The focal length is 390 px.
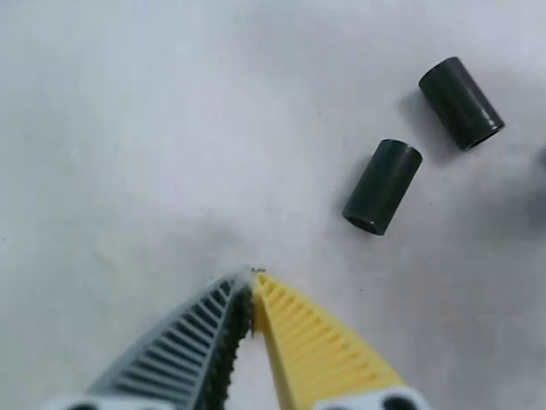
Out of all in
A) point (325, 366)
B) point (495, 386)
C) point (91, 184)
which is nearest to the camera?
point (325, 366)

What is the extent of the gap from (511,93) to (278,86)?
0.10 metres

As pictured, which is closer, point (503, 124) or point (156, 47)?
point (503, 124)

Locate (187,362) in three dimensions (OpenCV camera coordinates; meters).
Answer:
(-0.020, 0.036, 0.091)

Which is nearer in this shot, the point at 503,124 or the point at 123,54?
the point at 503,124

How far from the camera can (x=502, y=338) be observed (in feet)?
0.49

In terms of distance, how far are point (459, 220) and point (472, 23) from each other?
3.77 inches

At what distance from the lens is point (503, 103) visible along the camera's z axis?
0.17 metres

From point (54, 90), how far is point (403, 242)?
6.87 inches

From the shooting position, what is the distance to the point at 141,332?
0.509 feet

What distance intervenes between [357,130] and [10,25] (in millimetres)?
180

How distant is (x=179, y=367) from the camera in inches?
3.50

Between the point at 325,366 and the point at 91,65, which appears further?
the point at 91,65

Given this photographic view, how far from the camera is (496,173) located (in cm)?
16.5

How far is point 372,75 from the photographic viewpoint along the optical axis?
181 mm

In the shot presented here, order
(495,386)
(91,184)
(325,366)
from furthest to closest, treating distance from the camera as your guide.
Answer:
(91,184) → (495,386) → (325,366)

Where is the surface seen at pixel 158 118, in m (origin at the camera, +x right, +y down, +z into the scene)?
(-0.052, -0.039, 0.180)

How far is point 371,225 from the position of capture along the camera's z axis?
14.6cm

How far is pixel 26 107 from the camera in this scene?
0.19 meters

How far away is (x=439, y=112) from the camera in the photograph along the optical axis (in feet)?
0.53

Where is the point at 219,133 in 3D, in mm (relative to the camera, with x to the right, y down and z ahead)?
(-24, -32, 176)

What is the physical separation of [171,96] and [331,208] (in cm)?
9.0

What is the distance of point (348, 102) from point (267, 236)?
71 mm
